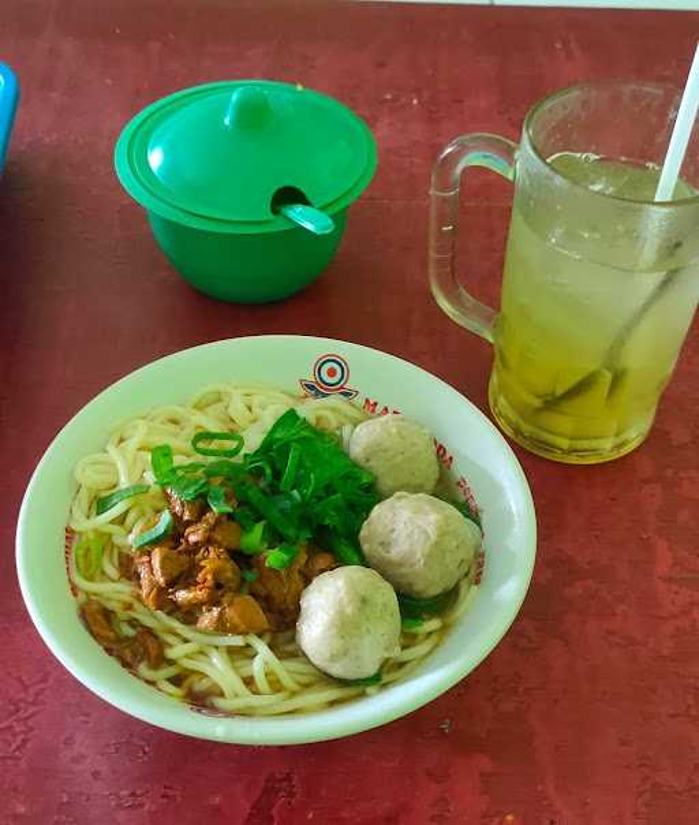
As the crow flies, the bowl of noodle soup at (x=270, y=656) to the meatball at (x=419, y=544) is 7.0 centimetres.
Looking through the camera, pixel (x=239, y=36) is about 84.5 centimetres away.
From the viewpoint of this photo, the green plastic container is 61.8 centimetres away.
The bowl of noodle soup at (x=270, y=656) appears at a camera distance of 52.9 centimetres.
In this image, the depth of the meatball at (x=419, y=544) is roughly 52.6 centimetres.
The real-world distance between pixel (x=351, y=329) and the green plastic container at (x=246, y=182) is approximately 9.2 centimetres.
The camera's distance to pixel (x=78, y=70) comes out to 81.0 centimetres.
